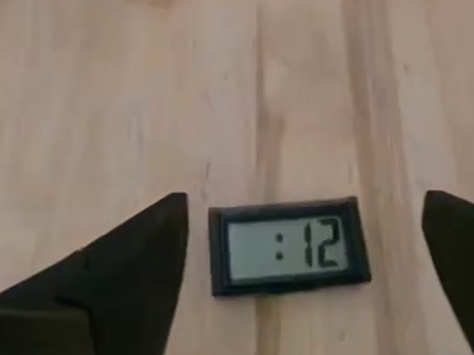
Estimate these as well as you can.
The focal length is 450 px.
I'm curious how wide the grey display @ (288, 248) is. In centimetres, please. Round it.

2

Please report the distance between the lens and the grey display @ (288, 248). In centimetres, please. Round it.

18

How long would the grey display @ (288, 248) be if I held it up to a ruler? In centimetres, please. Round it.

5

